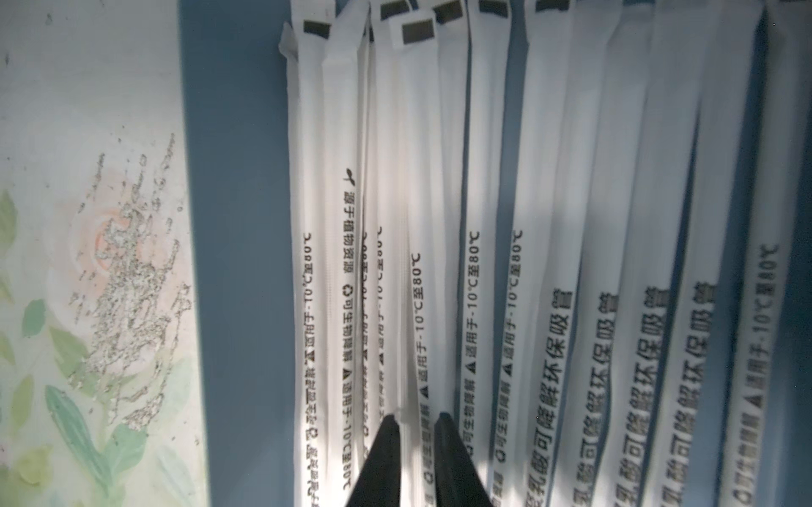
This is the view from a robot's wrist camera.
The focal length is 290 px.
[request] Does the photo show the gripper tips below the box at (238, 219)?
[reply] yes
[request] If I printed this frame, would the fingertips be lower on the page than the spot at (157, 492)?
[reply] no
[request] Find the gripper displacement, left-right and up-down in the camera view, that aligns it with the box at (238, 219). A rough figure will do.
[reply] 5 centimetres left, 6 centimetres up
